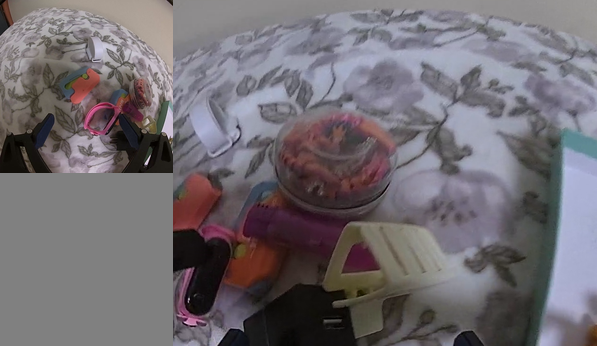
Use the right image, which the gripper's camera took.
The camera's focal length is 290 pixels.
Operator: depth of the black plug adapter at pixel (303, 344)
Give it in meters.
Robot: Maybe 0.088 metres.
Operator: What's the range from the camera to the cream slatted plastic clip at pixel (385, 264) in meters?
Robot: Maybe 0.097 metres.
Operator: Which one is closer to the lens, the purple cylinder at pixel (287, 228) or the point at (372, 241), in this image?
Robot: Pretty sure it's the point at (372, 241).
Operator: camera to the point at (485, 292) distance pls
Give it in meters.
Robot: Looks like 0.133 metres.
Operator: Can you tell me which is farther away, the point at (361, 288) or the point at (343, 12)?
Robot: Probably the point at (343, 12).
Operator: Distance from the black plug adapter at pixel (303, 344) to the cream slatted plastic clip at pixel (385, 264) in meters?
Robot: Around 0.043 metres, point to point.
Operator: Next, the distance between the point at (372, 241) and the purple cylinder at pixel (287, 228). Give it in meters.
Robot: Approximately 0.061 metres.
